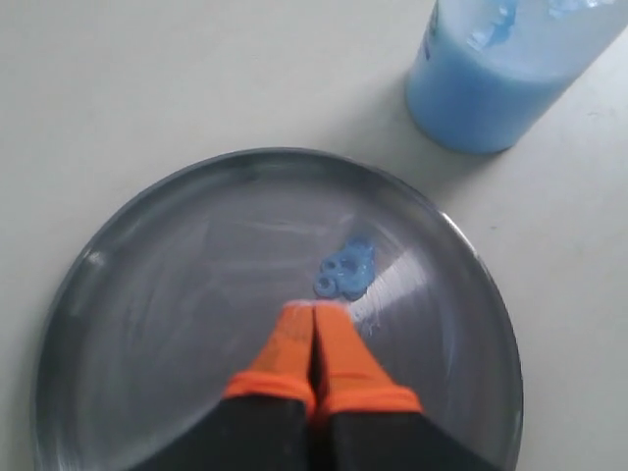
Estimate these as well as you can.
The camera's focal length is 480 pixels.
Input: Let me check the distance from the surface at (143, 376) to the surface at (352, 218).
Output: about 153 mm
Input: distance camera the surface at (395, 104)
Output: about 331 mm
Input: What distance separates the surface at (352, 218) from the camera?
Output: about 303 mm
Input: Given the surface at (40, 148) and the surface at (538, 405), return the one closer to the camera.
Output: the surface at (538, 405)
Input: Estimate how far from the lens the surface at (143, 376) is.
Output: about 276 mm
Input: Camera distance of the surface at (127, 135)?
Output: about 324 mm
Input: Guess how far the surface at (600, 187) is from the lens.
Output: about 313 mm
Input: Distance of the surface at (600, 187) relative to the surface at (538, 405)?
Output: about 142 mm
